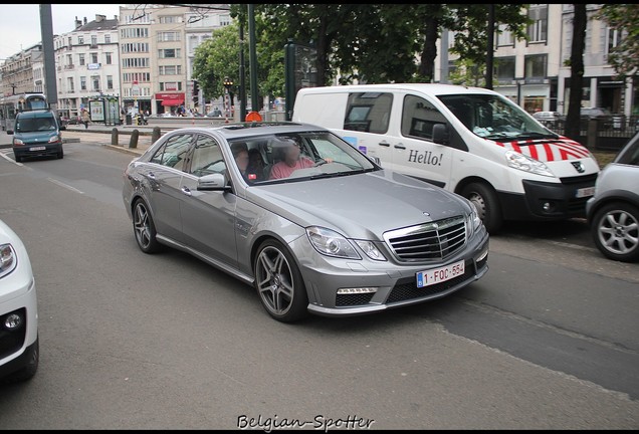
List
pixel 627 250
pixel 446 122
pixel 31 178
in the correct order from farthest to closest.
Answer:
pixel 31 178, pixel 446 122, pixel 627 250

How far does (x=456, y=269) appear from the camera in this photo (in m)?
4.89

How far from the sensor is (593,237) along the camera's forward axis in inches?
274

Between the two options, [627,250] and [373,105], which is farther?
[373,105]

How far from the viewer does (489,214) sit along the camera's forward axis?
791 cm

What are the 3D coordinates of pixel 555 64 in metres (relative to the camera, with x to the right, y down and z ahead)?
(19.57, -12.65, 49.50)

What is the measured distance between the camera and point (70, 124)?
226 ft

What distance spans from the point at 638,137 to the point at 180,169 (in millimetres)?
5131

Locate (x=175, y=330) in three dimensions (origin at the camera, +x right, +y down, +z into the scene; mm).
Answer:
(-1178, 923, 4867)

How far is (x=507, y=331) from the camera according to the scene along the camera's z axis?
467 centimetres

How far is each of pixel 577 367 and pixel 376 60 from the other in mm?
15008

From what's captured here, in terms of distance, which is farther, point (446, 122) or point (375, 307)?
point (446, 122)

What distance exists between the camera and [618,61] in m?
16.9

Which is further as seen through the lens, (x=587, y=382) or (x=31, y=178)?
(x=31, y=178)

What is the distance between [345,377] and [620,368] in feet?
6.04

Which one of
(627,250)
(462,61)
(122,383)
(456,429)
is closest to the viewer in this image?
(456,429)

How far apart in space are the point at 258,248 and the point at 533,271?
3.07 meters

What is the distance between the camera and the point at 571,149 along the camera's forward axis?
26.5 feet

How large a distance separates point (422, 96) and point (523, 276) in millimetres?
3652

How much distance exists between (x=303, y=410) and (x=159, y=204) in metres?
3.99

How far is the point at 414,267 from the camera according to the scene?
462cm

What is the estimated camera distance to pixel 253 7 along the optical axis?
1964cm

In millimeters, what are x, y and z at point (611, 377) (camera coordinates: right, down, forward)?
(1887, 1036, 3852)
